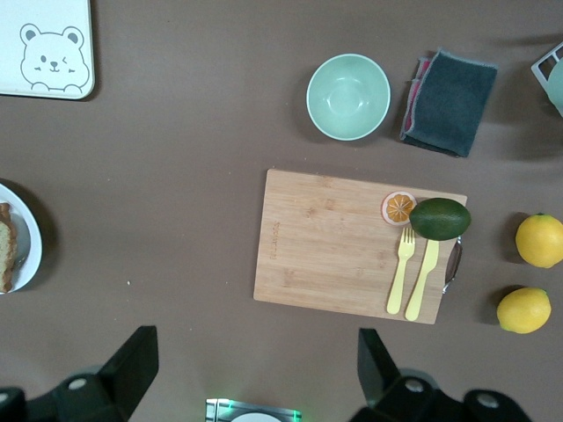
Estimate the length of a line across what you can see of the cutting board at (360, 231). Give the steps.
Physical span ≈ 23.8 cm
Opposite edges: (350, 313), (367, 182)
Span in the image = sqrt((367 - 350)^2 + (313 - 182)^2) = 132 px
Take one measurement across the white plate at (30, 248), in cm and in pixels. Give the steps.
Physical span ≈ 16.1 cm
Opposite edges: (18, 197), (27, 283)
Span in the image = sqrt((27 - 18)^2 + (283 - 197)^2) = 86 px
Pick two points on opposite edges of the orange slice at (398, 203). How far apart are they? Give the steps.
Physical span ≈ 5.7 cm
Opposite edges: (390, 224), (404, 191)
Span in the image = sqrt((404 - 390)^2 + (224 - 191)^2) = 36 px
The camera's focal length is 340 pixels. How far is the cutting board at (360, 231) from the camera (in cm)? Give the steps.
Depth = focal length * physical span / span in the image = 340 * 23.8 / 132 = 61.3 cm
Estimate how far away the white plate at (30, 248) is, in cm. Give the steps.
Depth = focal length * physical span / span in the image = 340 * 16.1 / 86 = 63.7 cm
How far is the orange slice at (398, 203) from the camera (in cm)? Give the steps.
Depth = focal length * physical span / span in the image = 340 * 5.7 / 36 = 53.8 cm
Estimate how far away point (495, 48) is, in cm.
50.9
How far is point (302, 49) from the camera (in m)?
0.528
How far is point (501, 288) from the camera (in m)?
0.594
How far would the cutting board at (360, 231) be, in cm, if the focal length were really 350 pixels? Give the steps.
Depth = focal length * physical span / span in the image = 350 * 23.8 / 132 = 63.1 cm
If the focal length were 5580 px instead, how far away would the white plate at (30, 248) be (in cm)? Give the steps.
Depth = focal length * physical span / span in the image = 5580 * 16.1 / 86 = 1044.6 cm
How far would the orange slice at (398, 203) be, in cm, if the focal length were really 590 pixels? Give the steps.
Depth = focal length * physical span / span in the image = 590 * 5.7 / 36 = 93.4 cm
